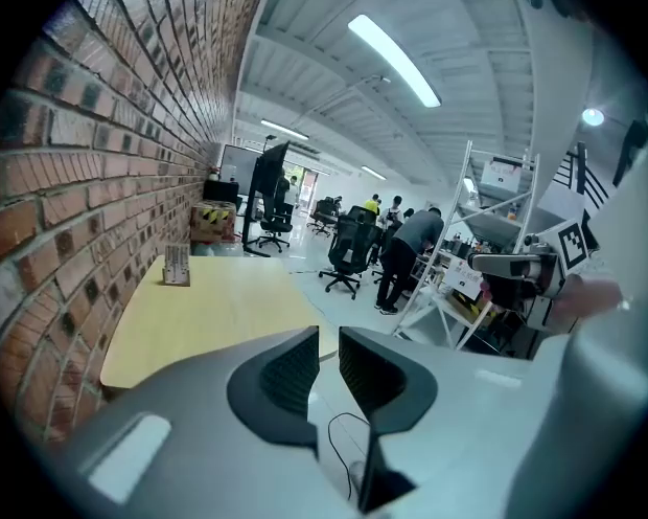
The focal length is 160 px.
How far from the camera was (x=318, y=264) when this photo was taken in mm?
2855

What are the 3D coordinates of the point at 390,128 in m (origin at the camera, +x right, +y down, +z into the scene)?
(1.323, -2.607, 2.432)

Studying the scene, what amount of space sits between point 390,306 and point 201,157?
104.92 inches

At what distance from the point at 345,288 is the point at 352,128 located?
11.458 feet

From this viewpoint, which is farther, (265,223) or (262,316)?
(265,223)

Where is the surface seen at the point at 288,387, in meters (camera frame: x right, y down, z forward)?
(-0.021, 0.076, 0.079)

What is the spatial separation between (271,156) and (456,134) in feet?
9.912

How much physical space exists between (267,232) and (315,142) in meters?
2.982

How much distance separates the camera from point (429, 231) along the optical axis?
1651mm

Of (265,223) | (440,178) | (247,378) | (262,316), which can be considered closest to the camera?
(247,378)

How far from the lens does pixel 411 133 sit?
2199 millimetres

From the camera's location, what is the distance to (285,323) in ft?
1.528

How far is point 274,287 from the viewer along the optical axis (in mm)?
620

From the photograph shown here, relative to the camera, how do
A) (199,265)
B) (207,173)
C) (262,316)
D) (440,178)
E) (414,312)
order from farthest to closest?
(440,178) > (414,312) > (207,173) > (199,265) > (262,316)

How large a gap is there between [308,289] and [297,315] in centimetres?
152.5

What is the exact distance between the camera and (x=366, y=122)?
2542mm

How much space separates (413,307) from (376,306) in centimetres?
68.2

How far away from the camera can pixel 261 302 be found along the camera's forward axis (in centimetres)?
51.7

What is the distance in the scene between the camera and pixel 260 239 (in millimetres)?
3043

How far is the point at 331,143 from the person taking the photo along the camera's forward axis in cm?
390.3

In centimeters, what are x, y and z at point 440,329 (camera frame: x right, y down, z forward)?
(139.6, 85.6, 157.6)

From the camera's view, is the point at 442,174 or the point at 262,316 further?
the point at 442,174

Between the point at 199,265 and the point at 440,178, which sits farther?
the point at 440,178
